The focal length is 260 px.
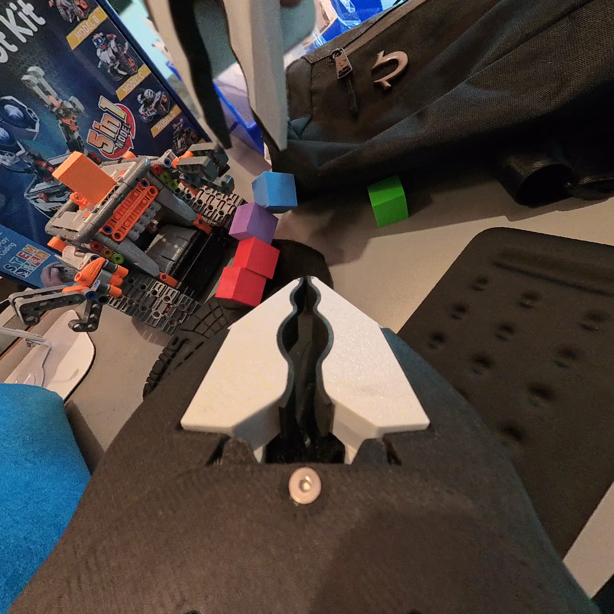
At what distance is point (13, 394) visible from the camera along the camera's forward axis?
22.9cm

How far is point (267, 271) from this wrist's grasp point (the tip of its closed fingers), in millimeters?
63

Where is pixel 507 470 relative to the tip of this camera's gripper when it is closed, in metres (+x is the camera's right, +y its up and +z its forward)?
(0.043, -0.050, -0.097)

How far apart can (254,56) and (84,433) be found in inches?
13.76

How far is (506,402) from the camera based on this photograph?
11.6 cm

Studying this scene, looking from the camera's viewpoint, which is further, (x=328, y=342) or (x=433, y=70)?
(x=433, y=70)

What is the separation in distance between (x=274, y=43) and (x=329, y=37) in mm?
254

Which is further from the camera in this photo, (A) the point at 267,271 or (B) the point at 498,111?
(A) the point at 267,271

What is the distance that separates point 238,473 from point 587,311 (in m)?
0.159

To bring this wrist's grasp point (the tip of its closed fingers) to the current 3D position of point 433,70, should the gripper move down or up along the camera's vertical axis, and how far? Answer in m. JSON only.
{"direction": "up", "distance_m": 0.155}

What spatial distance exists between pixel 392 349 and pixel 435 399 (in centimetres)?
2.1

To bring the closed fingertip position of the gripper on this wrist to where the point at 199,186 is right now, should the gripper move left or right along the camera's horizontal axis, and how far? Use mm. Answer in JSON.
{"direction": "left", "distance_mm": 89}

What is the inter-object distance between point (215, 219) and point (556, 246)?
258 mm

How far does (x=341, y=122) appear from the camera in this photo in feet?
0.785

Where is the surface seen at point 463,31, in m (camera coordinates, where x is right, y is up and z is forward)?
(0.114, 0.202, 0.189)

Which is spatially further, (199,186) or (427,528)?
(199,186)

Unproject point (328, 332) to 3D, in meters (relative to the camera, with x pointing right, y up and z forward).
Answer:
(0.008, -0.009, 0.095)

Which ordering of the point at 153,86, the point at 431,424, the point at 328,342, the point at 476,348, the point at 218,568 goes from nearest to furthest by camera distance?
the point at 218,568
the point at 431,424
the point at 328,342
the point at 476,348
the point at 153,86

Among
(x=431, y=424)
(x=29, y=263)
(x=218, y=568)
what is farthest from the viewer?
(x=29, y=263)

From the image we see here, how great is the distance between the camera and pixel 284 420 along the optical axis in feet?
0.240

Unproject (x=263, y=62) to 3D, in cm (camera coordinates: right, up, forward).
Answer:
(-2.1, 12.0, 12.6)

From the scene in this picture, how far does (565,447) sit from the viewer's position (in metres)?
0.101

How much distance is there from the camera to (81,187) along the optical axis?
0.191m

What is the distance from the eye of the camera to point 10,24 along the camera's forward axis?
0.232m

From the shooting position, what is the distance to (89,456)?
0.803 feet

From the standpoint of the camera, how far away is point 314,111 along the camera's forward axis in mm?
253
